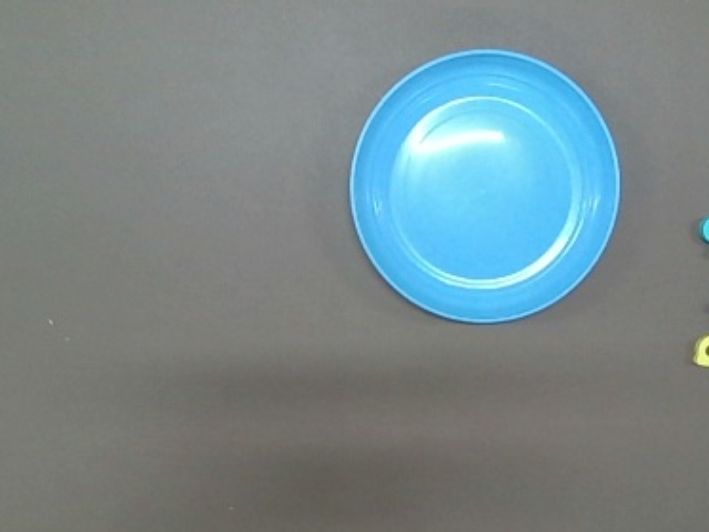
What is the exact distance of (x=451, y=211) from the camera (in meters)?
0.554

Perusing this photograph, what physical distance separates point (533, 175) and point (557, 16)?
11.9 cm

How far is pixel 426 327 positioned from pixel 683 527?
27.0cm

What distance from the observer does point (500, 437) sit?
0.574 meters

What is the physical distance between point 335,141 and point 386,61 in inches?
2.75

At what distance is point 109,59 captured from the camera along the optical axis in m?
0.562

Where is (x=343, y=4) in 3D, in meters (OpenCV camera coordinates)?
(-0.007, -0.191, 0.552)

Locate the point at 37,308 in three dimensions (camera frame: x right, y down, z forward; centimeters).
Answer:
(-24.2, 3.3, 58.0)

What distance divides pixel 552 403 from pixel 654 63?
0.272m

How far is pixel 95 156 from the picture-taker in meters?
0.568

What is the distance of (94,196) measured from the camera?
57.1 centimetres

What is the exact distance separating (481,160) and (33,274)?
0.351 m

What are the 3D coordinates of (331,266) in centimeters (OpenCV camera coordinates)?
(-1.7, 0.1, 56.8)

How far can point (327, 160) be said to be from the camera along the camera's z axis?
1.842 ft

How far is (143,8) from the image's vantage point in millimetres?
558

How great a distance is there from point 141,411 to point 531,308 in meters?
0.312

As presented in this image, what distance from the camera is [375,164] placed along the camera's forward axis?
54.5 centimetres

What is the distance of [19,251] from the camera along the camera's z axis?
1.891 ft
